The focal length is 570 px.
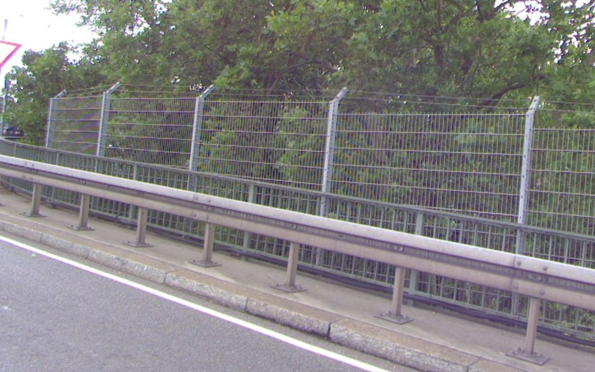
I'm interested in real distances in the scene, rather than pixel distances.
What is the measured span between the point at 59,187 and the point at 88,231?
0.85m

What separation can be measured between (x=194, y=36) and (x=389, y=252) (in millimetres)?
8845

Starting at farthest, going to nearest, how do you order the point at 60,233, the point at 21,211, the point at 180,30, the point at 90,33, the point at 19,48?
the point at 90,33
the point at 19,48
the point at 180,30
the point at 21,211
the point at 60,233

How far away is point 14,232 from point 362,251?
5.47 m

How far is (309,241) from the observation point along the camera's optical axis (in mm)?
5930

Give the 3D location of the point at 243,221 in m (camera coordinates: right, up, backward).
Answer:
(-0.57, -0.38, -6.57)

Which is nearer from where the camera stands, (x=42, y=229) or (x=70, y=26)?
(x=42, y=229)

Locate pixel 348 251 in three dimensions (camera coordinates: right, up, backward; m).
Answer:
(0.52, -0.62, -5.56)

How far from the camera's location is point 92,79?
55.1ft

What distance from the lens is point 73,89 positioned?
1710 cm

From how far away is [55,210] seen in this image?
429 inches

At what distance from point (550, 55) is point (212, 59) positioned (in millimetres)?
8548

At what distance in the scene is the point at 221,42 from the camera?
492 inches

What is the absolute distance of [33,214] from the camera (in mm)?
9733

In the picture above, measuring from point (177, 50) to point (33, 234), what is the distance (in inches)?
228

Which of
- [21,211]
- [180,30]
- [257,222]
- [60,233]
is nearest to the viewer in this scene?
[257,222]

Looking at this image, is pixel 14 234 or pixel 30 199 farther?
pixel 30 199

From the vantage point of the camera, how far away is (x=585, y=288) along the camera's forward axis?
420 centimetres

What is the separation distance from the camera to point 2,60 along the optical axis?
634 inches

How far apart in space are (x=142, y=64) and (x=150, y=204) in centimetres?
641

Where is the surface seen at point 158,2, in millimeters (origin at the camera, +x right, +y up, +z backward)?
(-3020, 3975, -13376)

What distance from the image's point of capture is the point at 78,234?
8361 mm

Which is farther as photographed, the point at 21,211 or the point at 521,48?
the point at 21,211
